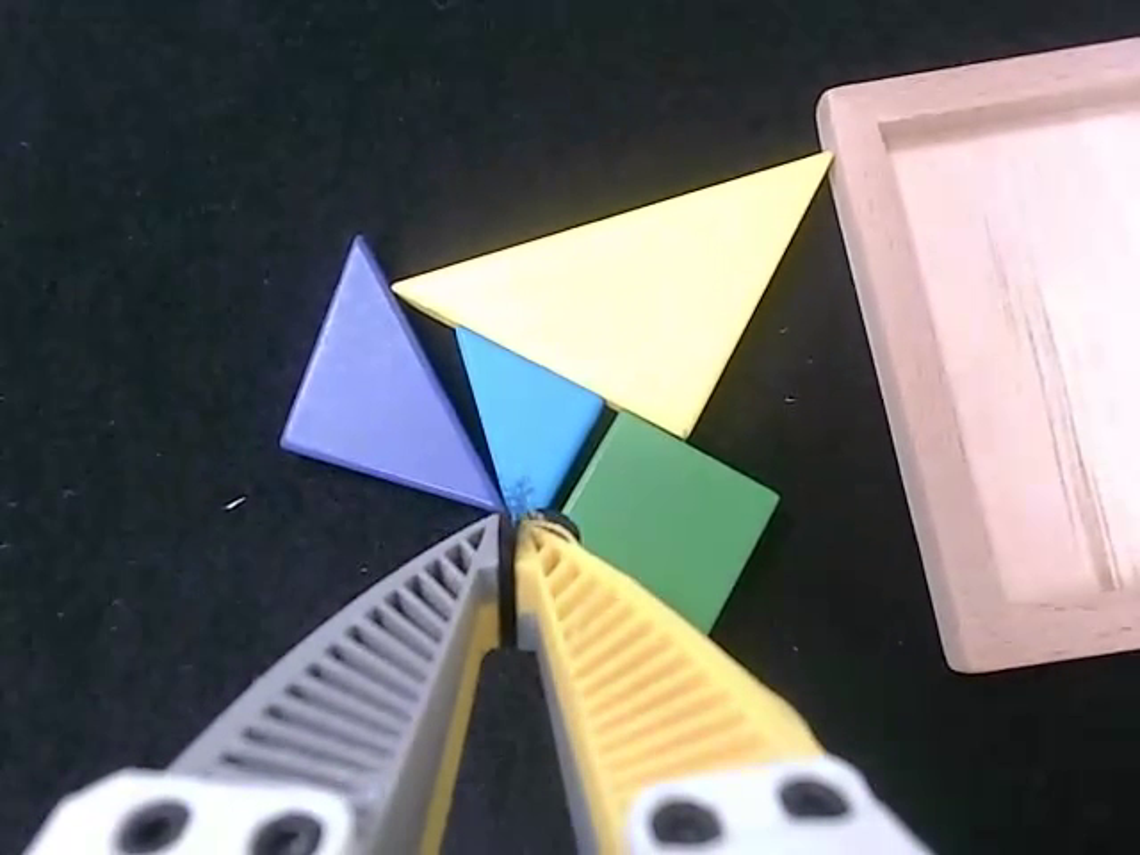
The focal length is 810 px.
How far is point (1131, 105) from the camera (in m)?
0.167
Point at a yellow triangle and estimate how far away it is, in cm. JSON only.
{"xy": [635, 305], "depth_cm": 16.4}
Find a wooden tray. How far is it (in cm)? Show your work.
Position in the image: (889, 357)
Opposite edges: (976, 66), (1072, 658)
Size in pixels = √((1072 − 976)² + (658 − 66)²) = 600 px
Real size ≈ 11.9 cm
Distance = focal length × real size / size in pixels = 810 × 11.9 / 600 = 16.1 cm
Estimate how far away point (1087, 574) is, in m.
0.153
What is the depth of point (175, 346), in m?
0.182
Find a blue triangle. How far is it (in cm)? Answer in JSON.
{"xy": [383, 394], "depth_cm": 16.2}
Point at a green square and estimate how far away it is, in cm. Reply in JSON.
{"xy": [675, 515], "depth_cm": 15.5}
